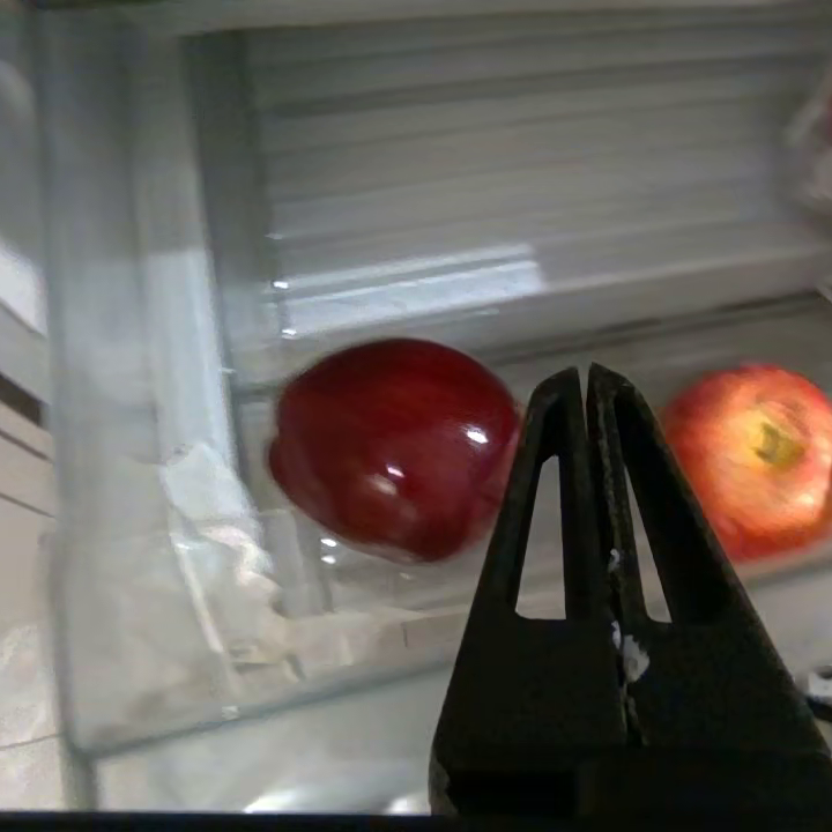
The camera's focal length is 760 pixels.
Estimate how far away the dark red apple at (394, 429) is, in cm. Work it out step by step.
True size: about 7.4 cm
Opposite edges: (357, 548), (423, 341)
Size in the image = sqrt((423 - 357)^2 + (548 - 341)^2) = 217 px
Distance from the camera = focal length * true size / size in the image = 760 * 7.4 / 217 = 25.9 cm
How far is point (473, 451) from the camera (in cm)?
25.1
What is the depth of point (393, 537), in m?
0.254
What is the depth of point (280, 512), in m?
0.276
